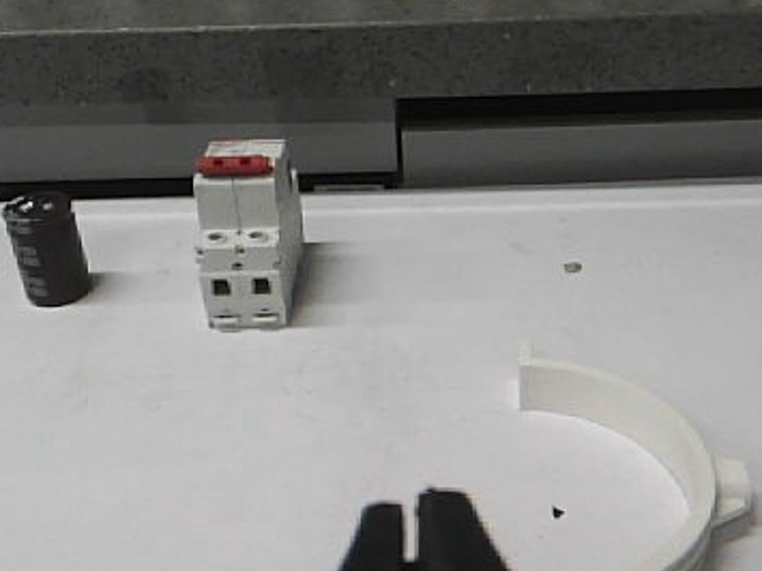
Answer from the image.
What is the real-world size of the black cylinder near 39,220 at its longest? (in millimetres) 52 millimetres
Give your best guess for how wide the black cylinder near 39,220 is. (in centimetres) 3.0 centimetres
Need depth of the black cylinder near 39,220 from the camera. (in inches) 18.7 inches
